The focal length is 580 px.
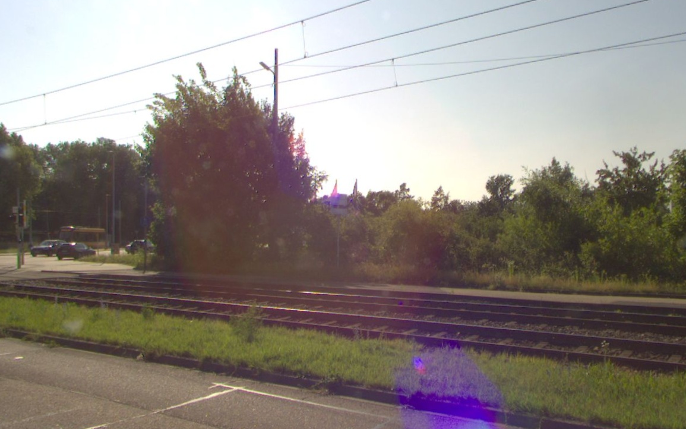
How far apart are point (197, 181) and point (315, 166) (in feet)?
24.9

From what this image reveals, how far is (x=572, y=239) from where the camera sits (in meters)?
23.0

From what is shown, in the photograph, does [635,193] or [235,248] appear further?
[635,193]

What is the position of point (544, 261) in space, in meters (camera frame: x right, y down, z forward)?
(7.80, 1.73, 22.23)

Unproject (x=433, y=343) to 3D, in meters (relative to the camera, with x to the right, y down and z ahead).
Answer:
(1.48, 2.03, 9.39)

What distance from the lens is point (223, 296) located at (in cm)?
1797

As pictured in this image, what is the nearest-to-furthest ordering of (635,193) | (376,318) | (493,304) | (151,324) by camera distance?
(151,324) → (376,318) → (493,304) → (635,193)

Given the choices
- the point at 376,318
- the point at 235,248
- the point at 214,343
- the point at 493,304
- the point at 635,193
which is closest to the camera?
the point at 214,343

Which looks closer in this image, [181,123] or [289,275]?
[289,275]

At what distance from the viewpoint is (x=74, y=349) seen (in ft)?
28.9

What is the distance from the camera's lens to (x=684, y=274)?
18.5m

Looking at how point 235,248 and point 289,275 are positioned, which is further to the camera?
point 235,248

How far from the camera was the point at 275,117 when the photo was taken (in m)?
31.4

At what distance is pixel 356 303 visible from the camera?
16.3m

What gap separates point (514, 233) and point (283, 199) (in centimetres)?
1218

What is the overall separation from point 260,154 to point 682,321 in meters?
22.9

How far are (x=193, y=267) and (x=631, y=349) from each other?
87.4ft

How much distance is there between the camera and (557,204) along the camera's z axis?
24.9 metres

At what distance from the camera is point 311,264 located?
2820 cm

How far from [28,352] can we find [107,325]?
174cm

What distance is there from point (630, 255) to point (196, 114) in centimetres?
2279

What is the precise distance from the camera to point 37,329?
391 inches

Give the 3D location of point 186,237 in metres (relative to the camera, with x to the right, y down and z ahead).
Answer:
(-9.21, 1.32, 34.59)
